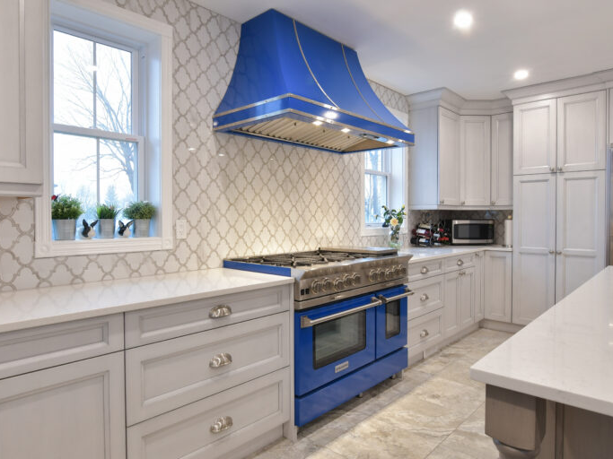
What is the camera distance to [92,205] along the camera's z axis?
225 cm

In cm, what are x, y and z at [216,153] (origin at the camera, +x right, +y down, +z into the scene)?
(-59, -50, 267)

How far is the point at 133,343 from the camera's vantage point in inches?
63.5

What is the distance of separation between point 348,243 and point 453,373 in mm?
1404

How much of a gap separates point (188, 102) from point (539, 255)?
3776 mm

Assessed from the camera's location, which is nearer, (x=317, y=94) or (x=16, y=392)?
(x=16, y=392)

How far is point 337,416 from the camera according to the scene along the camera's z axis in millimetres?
2585

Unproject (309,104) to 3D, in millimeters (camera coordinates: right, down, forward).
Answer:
(14, -724, 2345)

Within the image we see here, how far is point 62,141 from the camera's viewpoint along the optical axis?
212 cm

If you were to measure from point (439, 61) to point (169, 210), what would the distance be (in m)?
2.68

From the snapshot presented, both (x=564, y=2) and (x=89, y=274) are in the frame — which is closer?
(x=89, y=274)

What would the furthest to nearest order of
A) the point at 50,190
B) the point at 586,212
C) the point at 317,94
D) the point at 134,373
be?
1. the point at 586,212
2. the point at 317,94
3. the point at 50,190
4. the point at 134,373

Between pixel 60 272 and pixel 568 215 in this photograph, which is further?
pixel 568 215

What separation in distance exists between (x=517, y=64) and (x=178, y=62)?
296cm

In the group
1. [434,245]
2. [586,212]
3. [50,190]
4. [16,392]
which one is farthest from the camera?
[434,245]

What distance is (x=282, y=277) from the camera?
2.26m

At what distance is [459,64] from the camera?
365 centimetres

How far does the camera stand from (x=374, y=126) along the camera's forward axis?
2.85 metres

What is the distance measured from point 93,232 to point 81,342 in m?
0.85

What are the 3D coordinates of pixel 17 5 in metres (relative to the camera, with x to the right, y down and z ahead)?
(-1.11, -0.86, 1.53)

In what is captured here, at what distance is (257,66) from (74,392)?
6.79 ft

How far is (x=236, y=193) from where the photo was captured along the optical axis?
9.16ft

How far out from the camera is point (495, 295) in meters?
4.56
